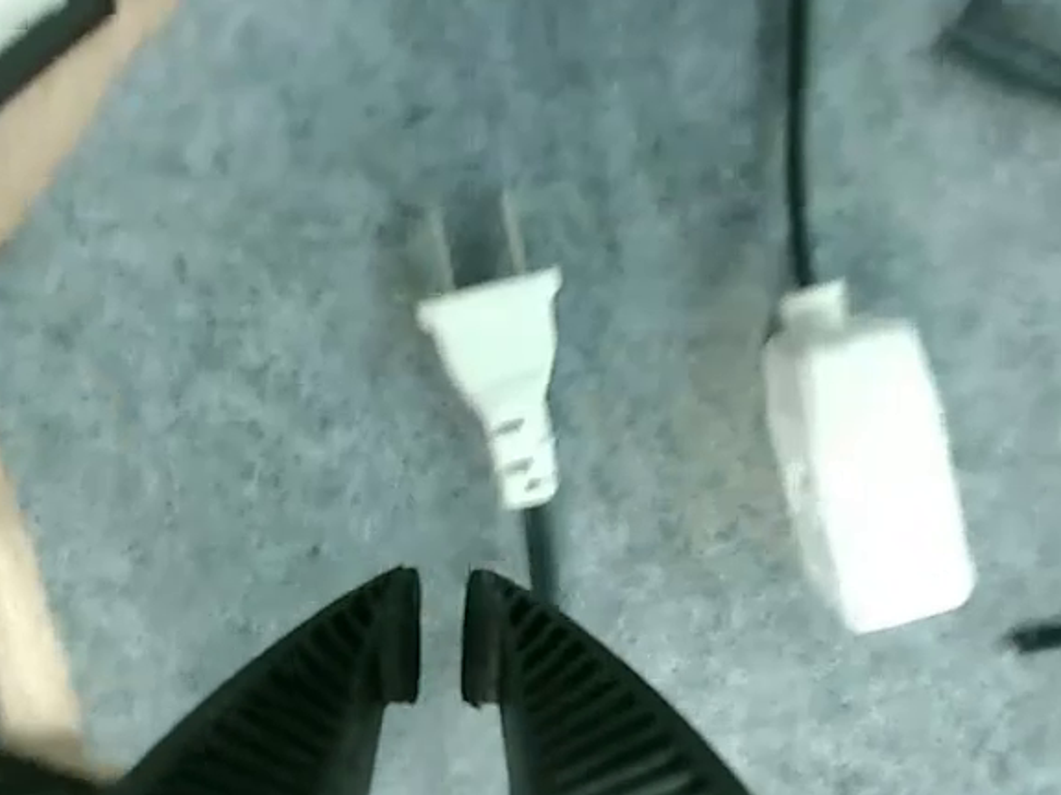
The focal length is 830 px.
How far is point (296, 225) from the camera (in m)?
0.138
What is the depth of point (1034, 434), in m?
0.161
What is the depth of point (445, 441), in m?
0.152
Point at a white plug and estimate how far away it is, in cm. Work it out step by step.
Pixel: (853, 410)
Edge pixels: (823, 284), (904, 623)
Apparent span = sqrt((904 - 823)^2 + (623 - 284)^2) = 349 px
Physical span ≈ 5.8 cm
Depth = focal length * physical span / apparent span = 830 * 5.8 / 349 = 13.8 cm
